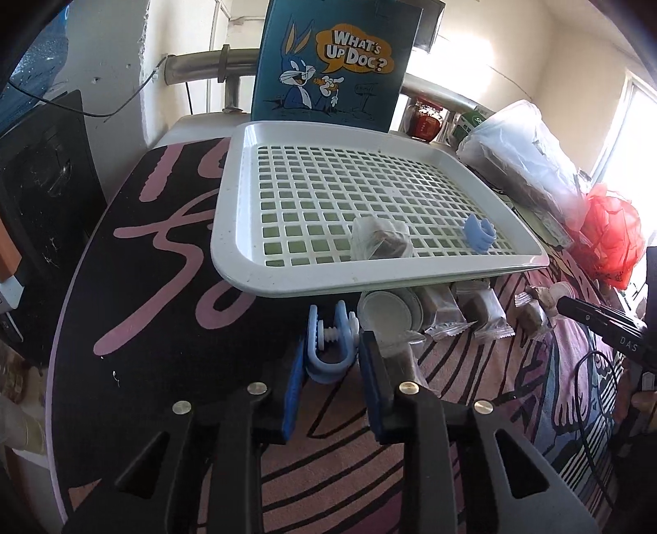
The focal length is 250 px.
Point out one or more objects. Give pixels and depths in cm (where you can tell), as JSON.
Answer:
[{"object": "red bag", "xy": [612, 238]}, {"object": "blue cartoon tote bag", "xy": [328, 65], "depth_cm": 31.2}, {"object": "wrapped brown snack", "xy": [380, 238], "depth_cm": 15.6}, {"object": "round lid", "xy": [386, 316], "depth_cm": 15.2}, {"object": "blue clip", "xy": [478, 234], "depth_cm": 19.7}, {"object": "white grid tray", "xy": [286, 284], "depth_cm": 11.2}]

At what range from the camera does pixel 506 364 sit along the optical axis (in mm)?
145

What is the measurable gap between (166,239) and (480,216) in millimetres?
326

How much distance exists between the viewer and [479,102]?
1.411 metres

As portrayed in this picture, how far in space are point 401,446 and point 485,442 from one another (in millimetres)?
68

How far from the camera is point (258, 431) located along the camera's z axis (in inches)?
2.48

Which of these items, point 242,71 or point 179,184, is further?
point 242,71

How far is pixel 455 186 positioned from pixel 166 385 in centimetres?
37.8

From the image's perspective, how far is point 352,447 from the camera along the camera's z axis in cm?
10.0

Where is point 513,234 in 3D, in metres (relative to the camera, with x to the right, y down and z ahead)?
(0.219, -0.049, 0.240)

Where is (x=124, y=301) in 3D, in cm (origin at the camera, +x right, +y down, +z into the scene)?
(-12.8, 1.6, 11.8)

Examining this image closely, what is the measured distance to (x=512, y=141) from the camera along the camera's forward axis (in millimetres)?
367

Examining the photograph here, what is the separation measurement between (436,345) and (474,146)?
1.495ft

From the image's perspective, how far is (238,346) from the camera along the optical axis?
0.123 m

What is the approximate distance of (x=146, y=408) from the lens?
0.285ft

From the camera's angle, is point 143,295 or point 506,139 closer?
point 143,295

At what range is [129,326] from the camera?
0.361 ft

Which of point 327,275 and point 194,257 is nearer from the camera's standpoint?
point 327,275
